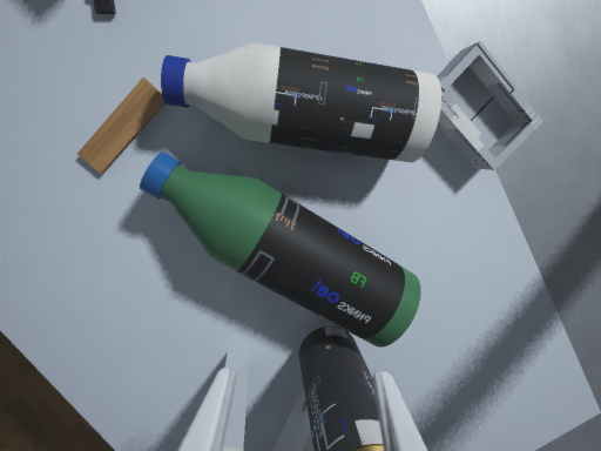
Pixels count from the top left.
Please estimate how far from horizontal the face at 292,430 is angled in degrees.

90

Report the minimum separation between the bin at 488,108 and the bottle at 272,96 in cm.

0.7

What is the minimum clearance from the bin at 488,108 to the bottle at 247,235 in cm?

10.1

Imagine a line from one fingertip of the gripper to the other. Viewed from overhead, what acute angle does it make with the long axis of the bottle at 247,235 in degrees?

31

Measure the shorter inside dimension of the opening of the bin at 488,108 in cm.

3.8

